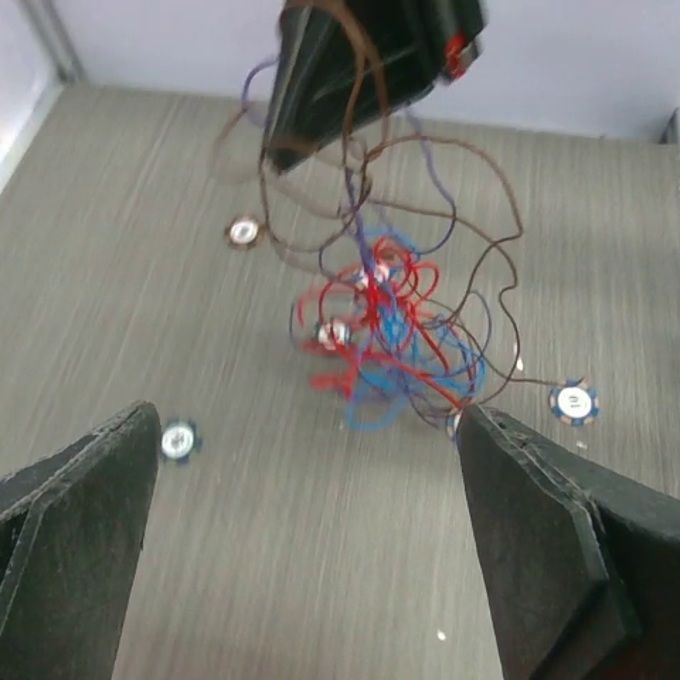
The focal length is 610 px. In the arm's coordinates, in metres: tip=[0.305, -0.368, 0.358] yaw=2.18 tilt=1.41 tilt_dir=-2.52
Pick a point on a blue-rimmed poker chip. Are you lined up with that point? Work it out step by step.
Blue-rimmed poker chip: pixel (574, 403)
Where the gripper would land if lowered vertically: (361, 608)
Offset right in the image ≈ 0.182 m
Offset up in the image ≈ 0.155 m
Image right, in the arm's axes = (cos(yaw), sin(yaw)) = (cos(2.18), sin(2.18)) = (-0.572, 0.820)
Image up, in the arm's axes = (-sin(yaw), cos(yaw)) = (-0.820, -0.572)
Move = offset right · image right + offset up · image up = 0.182 · (-0.572, 0.820) + 0.155 · (-0.820, -0.572) = (-0.231, 0.061) m
Goal = tip + move = (0.305, -0.368) + (-0.231, 0.061) = (0.074, -0.307) m
Distance to move = √((-0.231)² + 0.061²) = 0.239 m
Lined up (within 0.02 m)? 0.239 ≥ 0.02, so no
